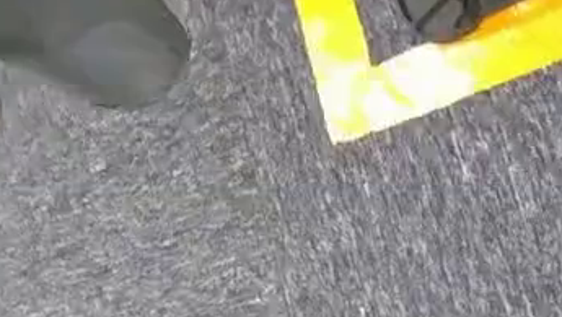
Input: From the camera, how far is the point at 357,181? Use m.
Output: Around 0.730 meters
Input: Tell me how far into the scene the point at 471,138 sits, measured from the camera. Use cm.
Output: Around 67.4 centimeters
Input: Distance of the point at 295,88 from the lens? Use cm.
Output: Around 77.5 centimeters
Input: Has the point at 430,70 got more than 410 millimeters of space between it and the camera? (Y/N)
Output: Y
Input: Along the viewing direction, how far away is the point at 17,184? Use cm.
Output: Around 100.6 centimeters
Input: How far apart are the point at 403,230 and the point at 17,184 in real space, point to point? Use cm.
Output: Around 59.3 centimeters
